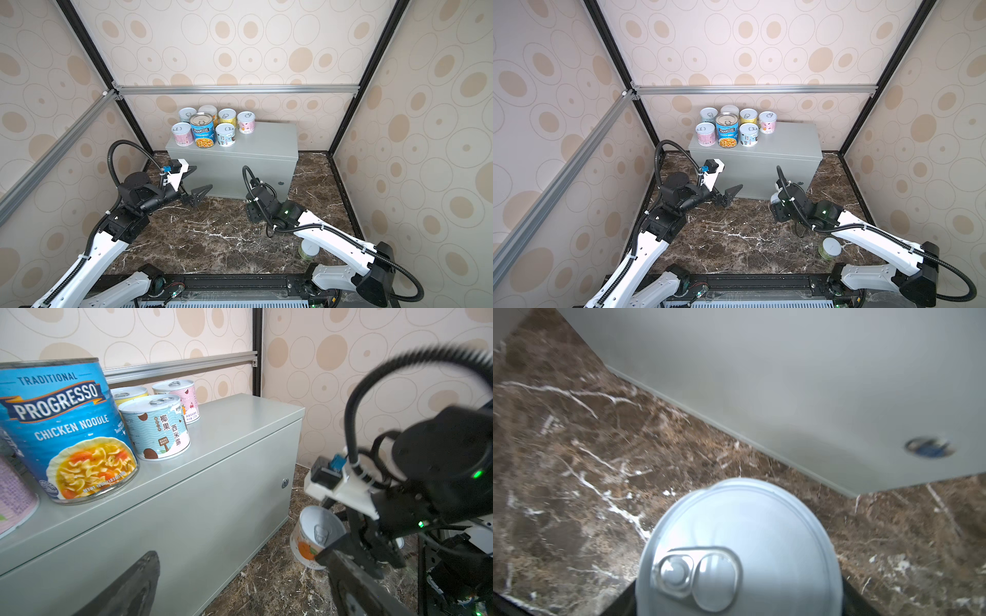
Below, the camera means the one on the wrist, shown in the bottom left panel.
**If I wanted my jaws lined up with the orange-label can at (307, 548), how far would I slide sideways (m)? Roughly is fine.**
right 0.10 metres

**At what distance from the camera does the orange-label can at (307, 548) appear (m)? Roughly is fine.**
approximately 0.27 metres

